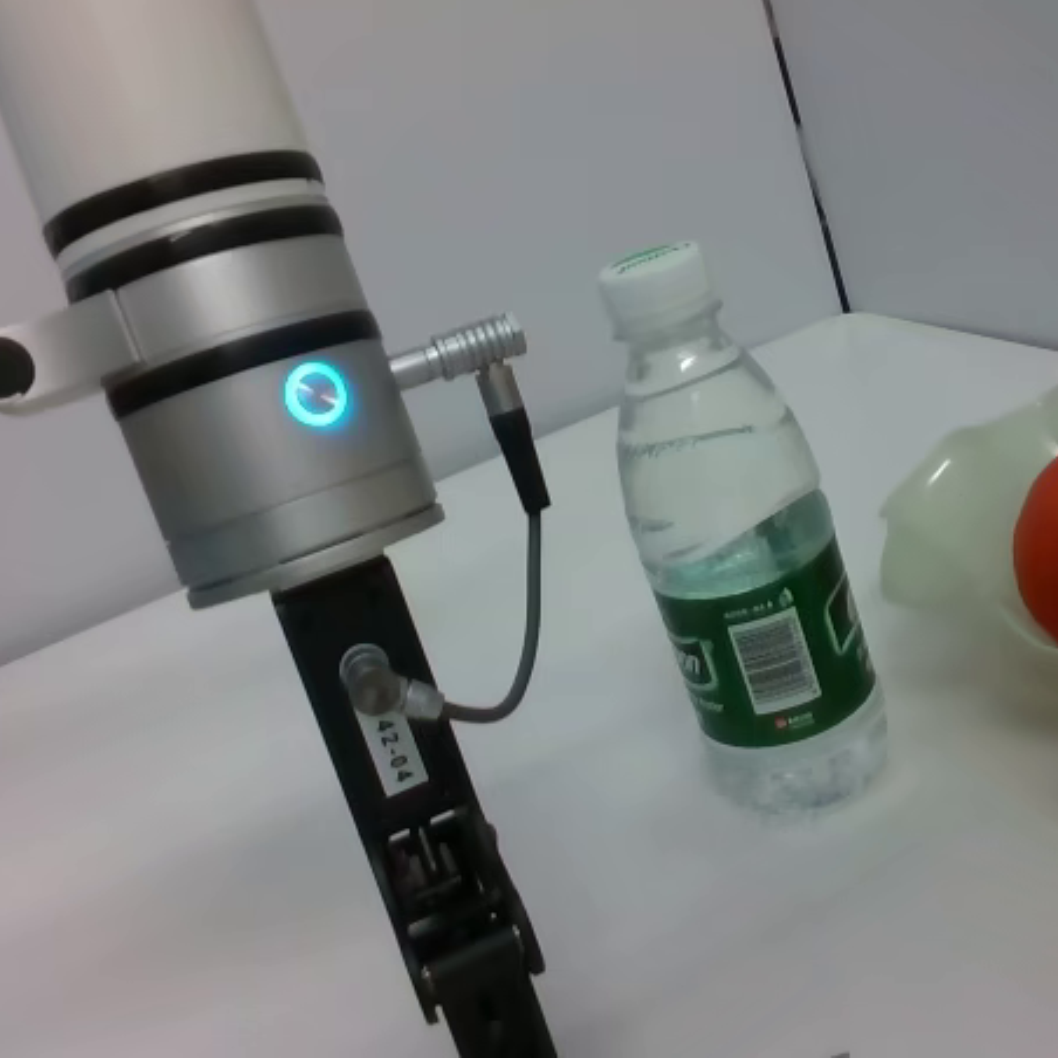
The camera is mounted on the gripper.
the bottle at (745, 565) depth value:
0.408m
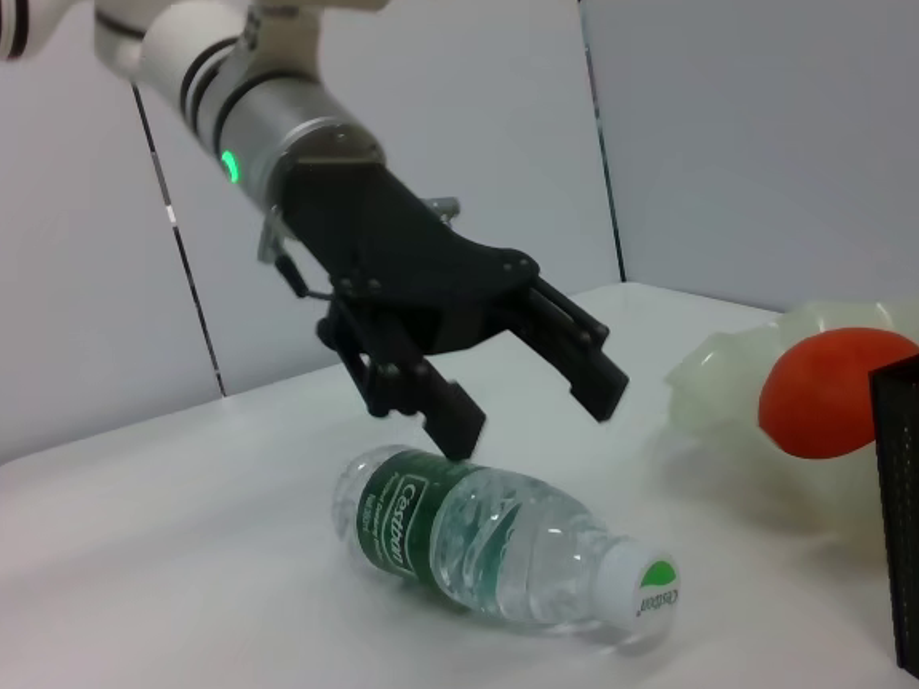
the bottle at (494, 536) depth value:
0.392m
